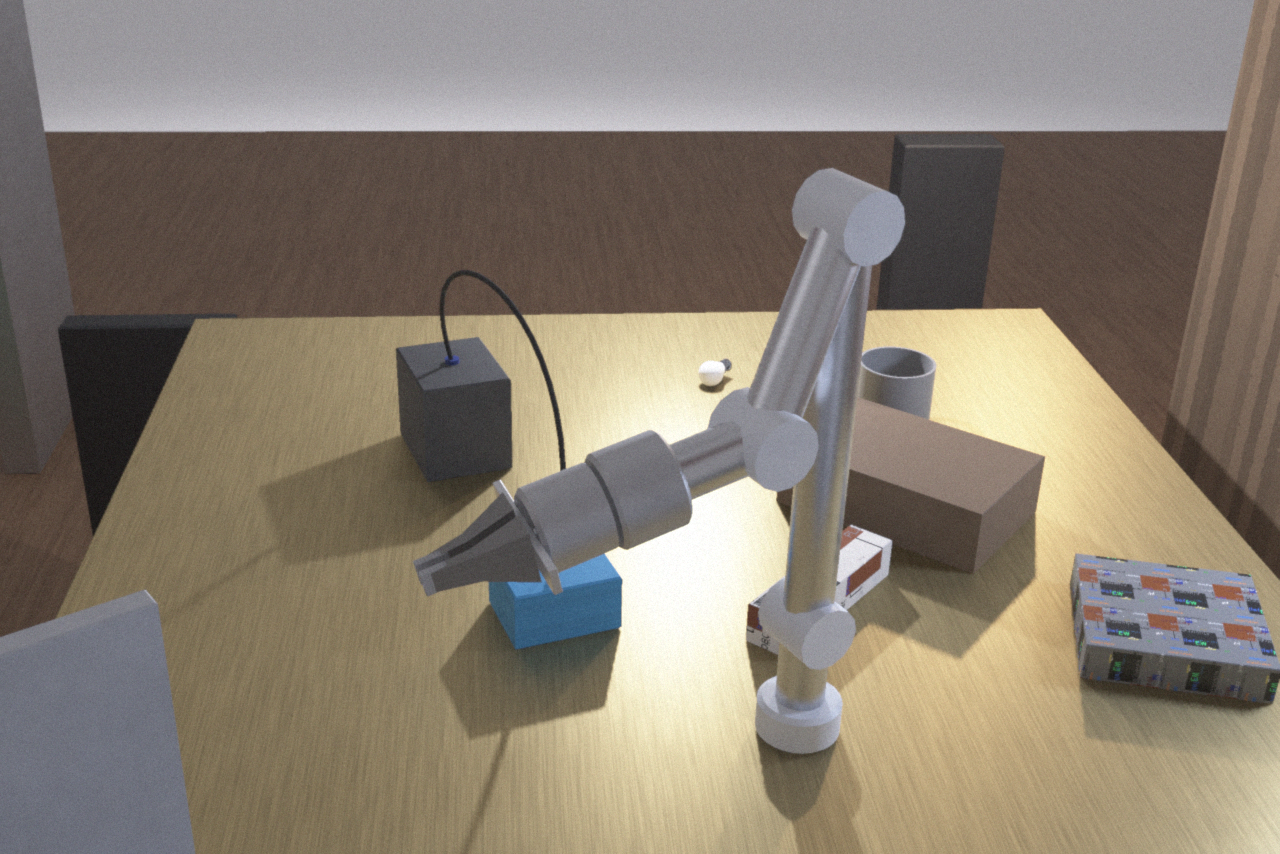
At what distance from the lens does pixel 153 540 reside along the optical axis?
4.767 ft

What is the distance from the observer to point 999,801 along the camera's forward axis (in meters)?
1.14

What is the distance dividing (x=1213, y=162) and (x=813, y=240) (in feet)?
17.26

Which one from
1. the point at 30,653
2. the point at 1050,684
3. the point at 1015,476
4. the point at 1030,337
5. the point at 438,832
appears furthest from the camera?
the point at 1030,337

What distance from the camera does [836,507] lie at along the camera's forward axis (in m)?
1.10

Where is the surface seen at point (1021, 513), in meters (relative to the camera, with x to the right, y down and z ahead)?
(0.395, 0.090, 1.505)

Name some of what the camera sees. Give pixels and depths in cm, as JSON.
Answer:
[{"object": "bulb", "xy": [714, 371], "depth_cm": 178.9}]

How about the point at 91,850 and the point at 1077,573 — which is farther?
the point at 1077,573

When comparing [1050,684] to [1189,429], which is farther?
[1189,429]

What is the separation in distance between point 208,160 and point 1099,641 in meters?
4.76

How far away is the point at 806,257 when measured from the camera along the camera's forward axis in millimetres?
1001

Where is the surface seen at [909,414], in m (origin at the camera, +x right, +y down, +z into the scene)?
(0.296, -0.014, 1.595)

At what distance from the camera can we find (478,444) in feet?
5.16

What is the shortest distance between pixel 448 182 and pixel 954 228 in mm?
2581

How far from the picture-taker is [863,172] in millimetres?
5487

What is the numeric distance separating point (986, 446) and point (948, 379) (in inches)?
12.67

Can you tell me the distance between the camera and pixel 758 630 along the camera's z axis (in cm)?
130.9

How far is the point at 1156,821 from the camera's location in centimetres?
112.4
